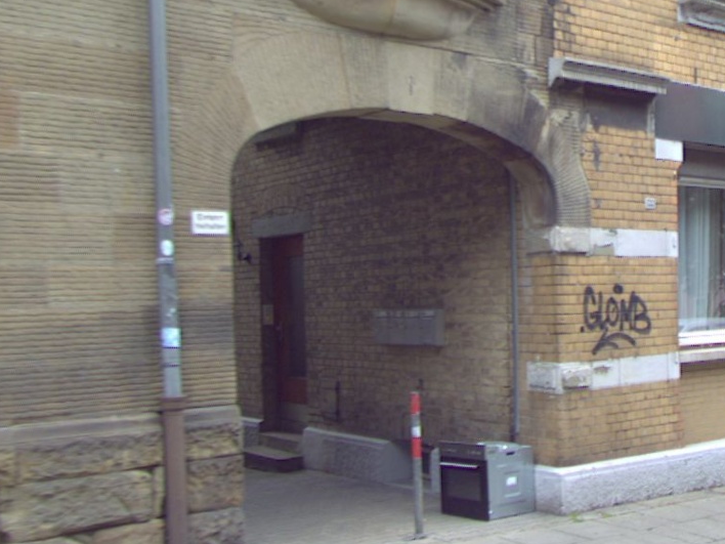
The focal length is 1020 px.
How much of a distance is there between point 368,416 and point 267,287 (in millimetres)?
2675

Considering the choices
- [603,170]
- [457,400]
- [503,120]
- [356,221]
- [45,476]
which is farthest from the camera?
[356,221]

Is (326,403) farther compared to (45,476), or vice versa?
(326,403)

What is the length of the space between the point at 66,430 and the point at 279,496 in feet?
12.8

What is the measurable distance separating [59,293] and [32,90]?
1093mm

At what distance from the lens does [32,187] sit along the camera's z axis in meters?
5.92

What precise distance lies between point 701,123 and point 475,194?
2224 millimetres

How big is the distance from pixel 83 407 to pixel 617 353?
4531mm

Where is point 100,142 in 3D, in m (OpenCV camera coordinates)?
(-1.48, -0.71, 6.13)

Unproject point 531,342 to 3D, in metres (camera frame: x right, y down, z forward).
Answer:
(1.44, 0.57, 8.46)

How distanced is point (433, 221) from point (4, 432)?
4.89m

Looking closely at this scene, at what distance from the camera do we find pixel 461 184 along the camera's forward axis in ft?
30.5

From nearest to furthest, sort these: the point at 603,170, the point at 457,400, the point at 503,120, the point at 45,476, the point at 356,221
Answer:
the point at 45,476 < the point at 503,120 < the point at 603,170 < the point at 457,400 < the point at 356,221

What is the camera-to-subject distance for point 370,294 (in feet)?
34.6

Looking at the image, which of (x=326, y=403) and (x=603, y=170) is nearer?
(x=603, y=170)

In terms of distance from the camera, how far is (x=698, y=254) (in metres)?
9.95

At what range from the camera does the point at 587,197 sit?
836 cm

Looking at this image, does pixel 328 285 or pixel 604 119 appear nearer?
pixel 604 119

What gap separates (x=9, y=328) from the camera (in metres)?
5.81

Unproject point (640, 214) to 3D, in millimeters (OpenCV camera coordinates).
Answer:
(2443, -490, 8746)

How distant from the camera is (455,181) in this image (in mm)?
9361

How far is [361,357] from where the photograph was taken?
35.1 ft

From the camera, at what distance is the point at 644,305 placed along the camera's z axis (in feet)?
28.6
